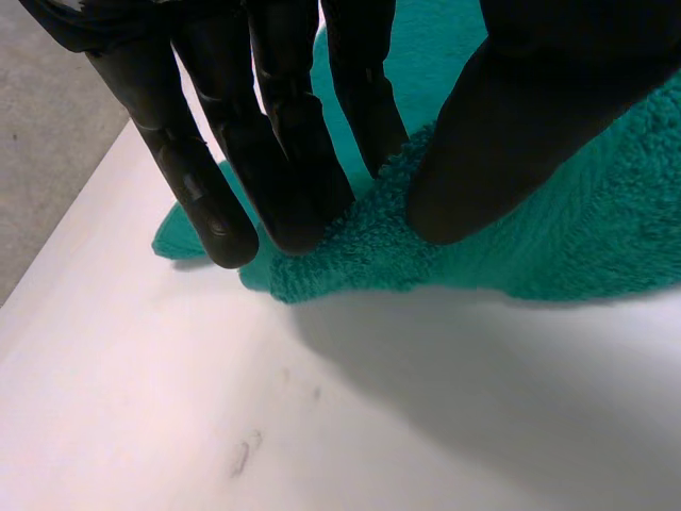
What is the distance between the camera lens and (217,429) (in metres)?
0.23

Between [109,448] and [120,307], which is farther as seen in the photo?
[120,307]

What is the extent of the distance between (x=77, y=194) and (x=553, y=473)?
698 millimetres

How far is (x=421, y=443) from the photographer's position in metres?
0.16

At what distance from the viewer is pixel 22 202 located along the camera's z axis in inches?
22.99

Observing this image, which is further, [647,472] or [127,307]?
[127,307]

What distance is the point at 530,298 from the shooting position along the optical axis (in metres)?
0.16

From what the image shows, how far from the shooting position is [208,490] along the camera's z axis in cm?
21.0

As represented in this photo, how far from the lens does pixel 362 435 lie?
6.91 inches

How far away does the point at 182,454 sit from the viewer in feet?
0.76

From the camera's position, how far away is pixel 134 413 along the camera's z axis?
10.83 inches

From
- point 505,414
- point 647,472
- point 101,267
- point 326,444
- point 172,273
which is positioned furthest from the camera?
point 101,267

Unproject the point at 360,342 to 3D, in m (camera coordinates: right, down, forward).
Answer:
(0.009, 0.039, 0.197)

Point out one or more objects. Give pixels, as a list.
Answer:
- towel [553,235]

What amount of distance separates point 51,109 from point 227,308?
1.679ft

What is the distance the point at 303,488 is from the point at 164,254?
0.743 feet

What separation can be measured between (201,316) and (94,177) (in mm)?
459

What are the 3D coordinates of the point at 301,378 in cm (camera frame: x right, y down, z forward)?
(-2.0, 5.9, 20.7)
